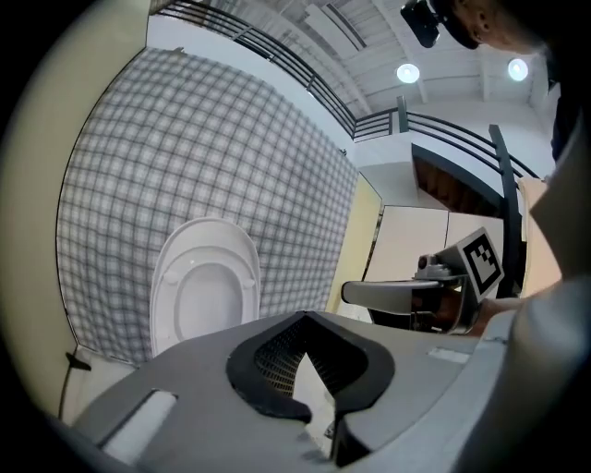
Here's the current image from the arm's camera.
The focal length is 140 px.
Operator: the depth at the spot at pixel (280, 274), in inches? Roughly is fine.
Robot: Its depth is about 33 in.
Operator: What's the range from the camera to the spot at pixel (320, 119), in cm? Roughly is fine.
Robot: It's roughly 157 cm from the lens.
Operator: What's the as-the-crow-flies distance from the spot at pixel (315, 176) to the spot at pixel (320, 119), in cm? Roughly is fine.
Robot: Approximately 143 cm.
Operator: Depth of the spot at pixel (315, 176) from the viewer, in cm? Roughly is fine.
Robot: 87 cm.
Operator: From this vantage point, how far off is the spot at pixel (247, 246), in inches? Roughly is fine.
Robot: The depth is 18 in.
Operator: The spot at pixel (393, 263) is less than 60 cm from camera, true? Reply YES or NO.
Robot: NO
